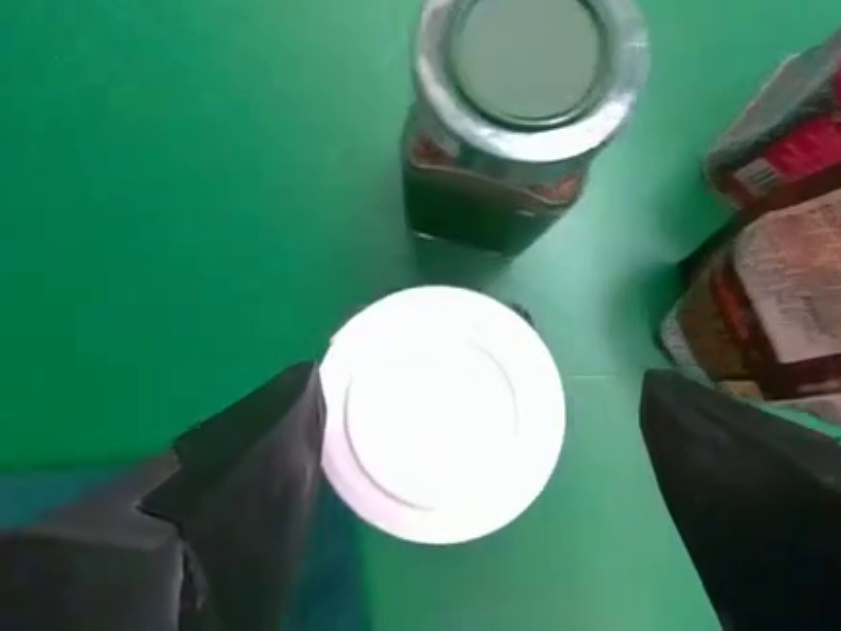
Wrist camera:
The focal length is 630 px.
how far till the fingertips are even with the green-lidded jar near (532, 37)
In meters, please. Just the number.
0.028

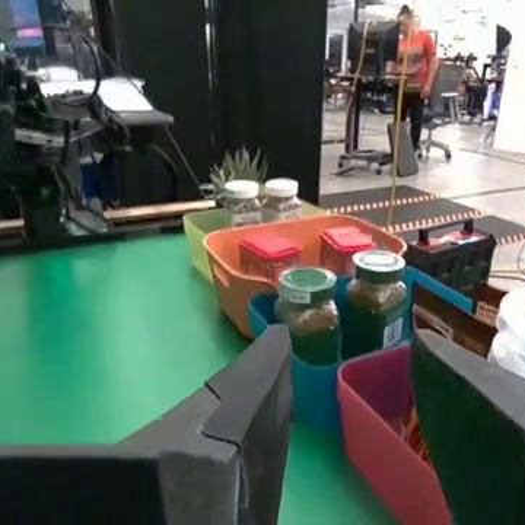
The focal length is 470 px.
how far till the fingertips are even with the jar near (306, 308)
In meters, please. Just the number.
0.223

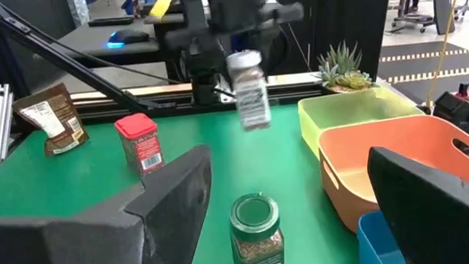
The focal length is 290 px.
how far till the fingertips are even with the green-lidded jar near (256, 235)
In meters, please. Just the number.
0.091

